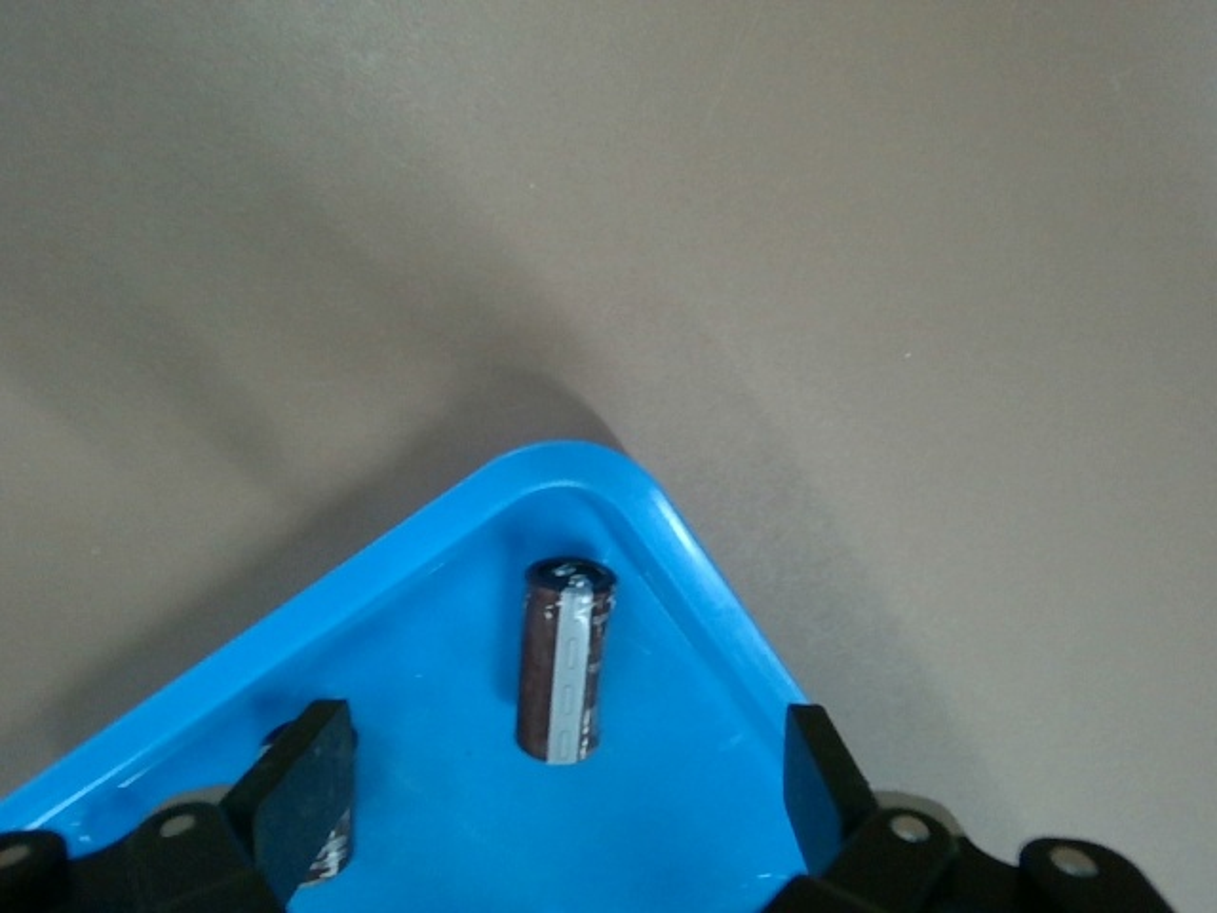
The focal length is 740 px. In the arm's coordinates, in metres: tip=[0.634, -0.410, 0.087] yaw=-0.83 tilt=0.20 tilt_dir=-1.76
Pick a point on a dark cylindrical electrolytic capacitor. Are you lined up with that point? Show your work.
Dark cylindrical electrolytic capacitor: pixel (567, 603)
Where the gripper would land: (556, 623)
Error right in the picture ≈ 0.004 m
Error up in the picture ≈ 0.006 m
Picture right, in the arm's axes = (cos(yaw), sin(yaw)) = (cos(-0.83), sin(-0.83)) = (0.675, -0.738)
Picture up, in the arm's axes = (-sin(yaw), cos(yaw)) = (0.738, 0.675)
Move = error right * picture right + error up * picture up = 0.004 * (0.675, -0.738) + 0.006 * (0.738, 0.675) = (0.007, 0.001) m
New position = tip + move = (0.634, -0.410) + (0.007, 0.001) = (0.641, -0.409) m
Distance to move = sqrt(0.007^2 + 0.001^2) = 0.007 m
Lined up (within 0.02 m)? 0.007 < 0.02, so yes
